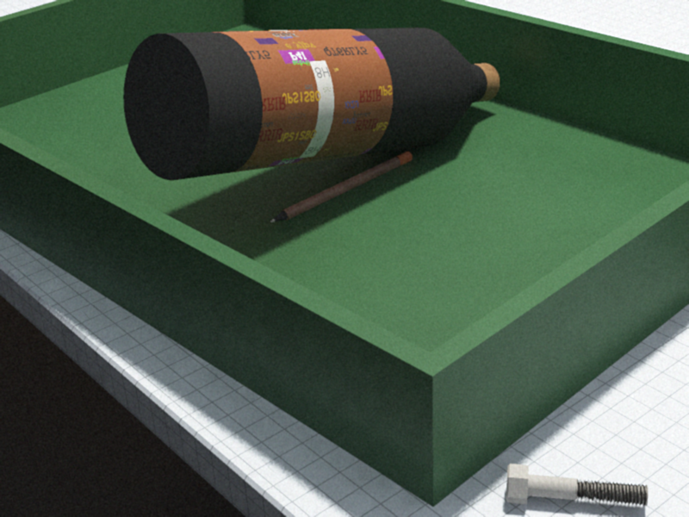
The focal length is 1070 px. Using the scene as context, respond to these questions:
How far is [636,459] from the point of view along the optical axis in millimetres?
513

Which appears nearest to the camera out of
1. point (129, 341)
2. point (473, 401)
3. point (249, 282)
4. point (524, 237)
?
point (473, 401)

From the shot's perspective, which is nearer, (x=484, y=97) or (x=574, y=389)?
(x=574, y=389)

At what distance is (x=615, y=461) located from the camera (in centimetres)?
51.2

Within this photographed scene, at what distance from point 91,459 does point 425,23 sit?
1.011 metres

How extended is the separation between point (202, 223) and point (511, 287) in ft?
0.714

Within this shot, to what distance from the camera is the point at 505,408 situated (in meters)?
0.509

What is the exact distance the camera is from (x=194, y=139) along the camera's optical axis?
0.630 metres

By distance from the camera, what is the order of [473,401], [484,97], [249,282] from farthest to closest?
[484,97]
[249,282]
[473,401]

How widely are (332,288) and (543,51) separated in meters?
0.303

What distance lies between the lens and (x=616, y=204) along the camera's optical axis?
2.373 feet

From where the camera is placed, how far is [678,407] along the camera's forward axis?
0.544m

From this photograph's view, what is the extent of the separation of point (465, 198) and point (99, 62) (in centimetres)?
41.0

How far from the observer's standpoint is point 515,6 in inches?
43.28

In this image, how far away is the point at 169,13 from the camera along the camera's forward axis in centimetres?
101.2

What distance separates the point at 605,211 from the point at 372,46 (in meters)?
0.191

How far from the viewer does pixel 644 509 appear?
0.484 metres

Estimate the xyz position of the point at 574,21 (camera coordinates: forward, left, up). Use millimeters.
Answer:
(1053, -225, 233)

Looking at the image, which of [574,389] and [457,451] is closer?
[457,451]

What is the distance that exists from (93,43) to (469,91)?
37.0 centimetres

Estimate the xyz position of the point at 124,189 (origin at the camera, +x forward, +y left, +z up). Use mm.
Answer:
(778, 160, 50)

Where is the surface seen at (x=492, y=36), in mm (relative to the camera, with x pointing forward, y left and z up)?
(864, -119, 179)
